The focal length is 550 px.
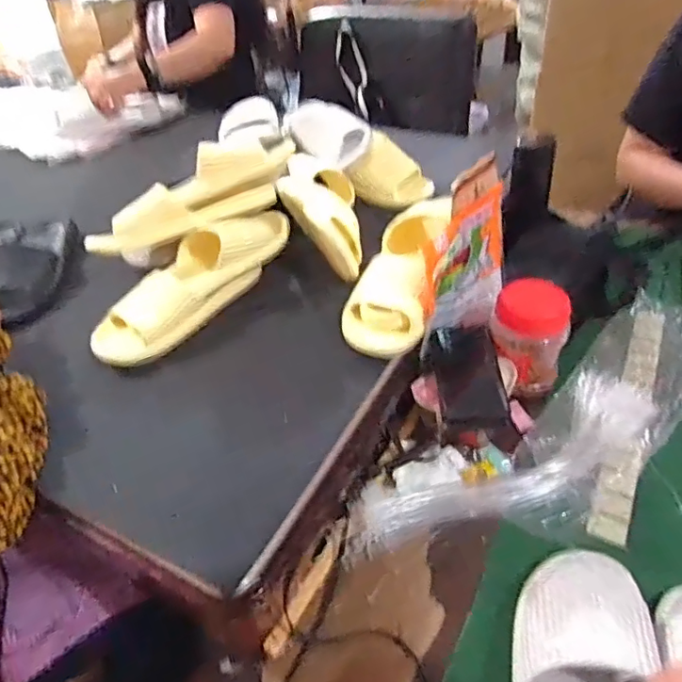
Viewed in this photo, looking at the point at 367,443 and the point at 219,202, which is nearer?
the point at 367,443

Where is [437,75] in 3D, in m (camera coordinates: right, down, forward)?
(0.237, -0.652, 1.347)

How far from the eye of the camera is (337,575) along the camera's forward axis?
0.570 metres

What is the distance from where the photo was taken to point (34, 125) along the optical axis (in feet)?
4.148

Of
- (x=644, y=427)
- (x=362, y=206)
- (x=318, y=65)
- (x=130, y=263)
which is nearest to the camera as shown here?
(x=644, y=427)

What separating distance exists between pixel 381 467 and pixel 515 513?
158mm

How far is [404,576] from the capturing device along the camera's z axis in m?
0.565

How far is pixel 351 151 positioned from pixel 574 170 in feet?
5.317

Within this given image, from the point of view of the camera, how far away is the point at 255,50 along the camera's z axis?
61.60 inches

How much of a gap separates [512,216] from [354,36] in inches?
29.69

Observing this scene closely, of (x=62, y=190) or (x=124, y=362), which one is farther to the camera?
(x=62, y=190)

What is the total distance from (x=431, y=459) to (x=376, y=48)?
1.114 metres

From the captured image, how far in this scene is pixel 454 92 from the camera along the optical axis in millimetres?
1369

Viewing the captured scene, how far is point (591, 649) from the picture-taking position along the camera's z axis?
1.453 ft

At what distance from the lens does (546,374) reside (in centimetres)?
70.0

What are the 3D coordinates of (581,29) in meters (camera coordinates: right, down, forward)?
(0.808, -1.045, 1.839)

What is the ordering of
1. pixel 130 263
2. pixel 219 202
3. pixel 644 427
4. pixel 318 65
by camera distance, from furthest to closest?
1. pixel 318 65
2. pixel 130 263
3. pixel 219 202
4. pixel 644 427

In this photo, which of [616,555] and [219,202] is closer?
[616,555]

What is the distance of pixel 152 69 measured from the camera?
1294 millimetres

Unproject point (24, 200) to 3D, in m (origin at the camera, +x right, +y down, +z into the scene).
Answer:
(-0.596, -0.265, 1.031)

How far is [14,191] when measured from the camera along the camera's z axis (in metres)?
1.047

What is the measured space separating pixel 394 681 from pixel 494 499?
21.0 cm

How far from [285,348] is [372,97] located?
103.0cm
